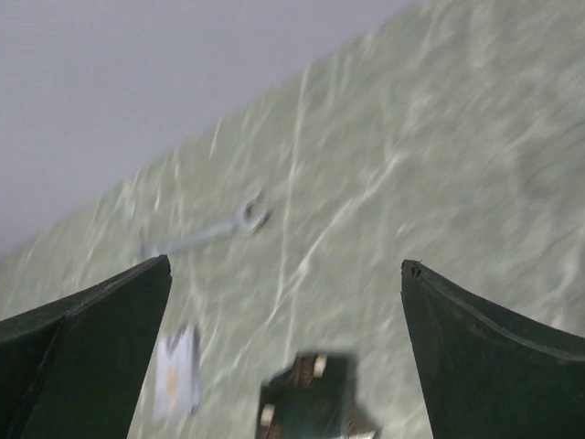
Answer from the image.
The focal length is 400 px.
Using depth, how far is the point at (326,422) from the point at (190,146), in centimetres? 43.2
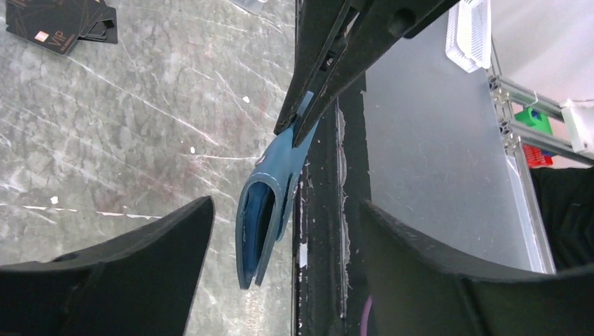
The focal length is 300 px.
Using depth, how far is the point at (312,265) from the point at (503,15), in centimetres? 125.2
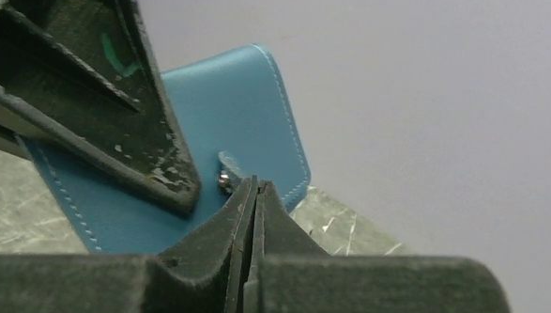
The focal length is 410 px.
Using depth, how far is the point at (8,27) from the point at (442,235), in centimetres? 70.0
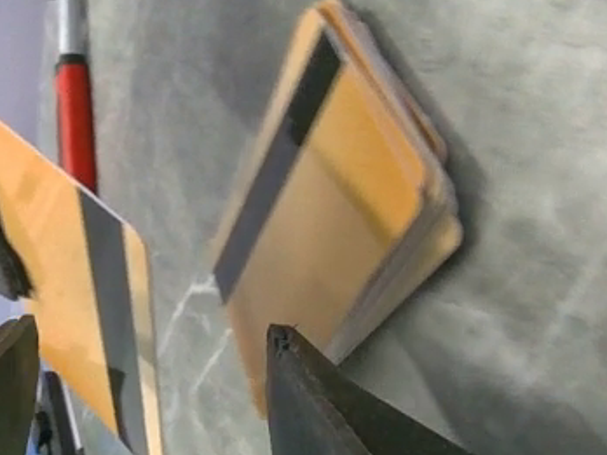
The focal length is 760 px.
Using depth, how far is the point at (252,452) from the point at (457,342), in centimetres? 10.3
